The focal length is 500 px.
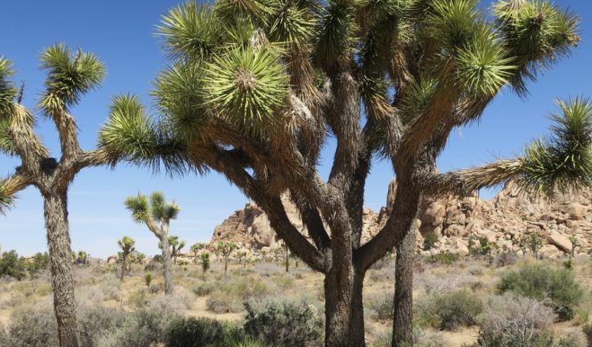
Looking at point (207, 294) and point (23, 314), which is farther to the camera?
point (207, 294)

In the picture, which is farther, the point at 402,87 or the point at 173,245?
the point at 173,245

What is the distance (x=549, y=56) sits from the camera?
7.23m

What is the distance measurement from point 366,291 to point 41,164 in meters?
16.7

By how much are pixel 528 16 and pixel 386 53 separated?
217 centimetres

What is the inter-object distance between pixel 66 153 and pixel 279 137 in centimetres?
433

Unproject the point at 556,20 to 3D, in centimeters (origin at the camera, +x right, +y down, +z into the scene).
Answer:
(375, -220, 722)

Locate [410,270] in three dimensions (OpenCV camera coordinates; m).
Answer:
(2.13, 1.80, 9.29)

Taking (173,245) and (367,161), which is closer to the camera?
(367,161)

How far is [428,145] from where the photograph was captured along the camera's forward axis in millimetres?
7446

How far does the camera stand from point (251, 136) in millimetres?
6730

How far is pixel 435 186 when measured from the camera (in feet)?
23.5

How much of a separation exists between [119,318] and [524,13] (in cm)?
1090

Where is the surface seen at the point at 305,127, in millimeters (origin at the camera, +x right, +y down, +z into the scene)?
(126, -597, 6393)

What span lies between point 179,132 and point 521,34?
493cm

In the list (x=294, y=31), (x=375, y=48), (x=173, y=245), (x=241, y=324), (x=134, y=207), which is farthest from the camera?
(x=173, y=245)

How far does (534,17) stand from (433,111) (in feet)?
6.70

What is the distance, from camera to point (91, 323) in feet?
37.6

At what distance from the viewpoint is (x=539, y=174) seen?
6.24 metres

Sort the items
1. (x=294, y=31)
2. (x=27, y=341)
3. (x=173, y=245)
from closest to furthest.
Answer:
(x=294, y=31), (x=27, y=341), (x=173, y=245)

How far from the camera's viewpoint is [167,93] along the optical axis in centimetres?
671

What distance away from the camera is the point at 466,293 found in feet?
50.4

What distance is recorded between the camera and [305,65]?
6969 millimetres
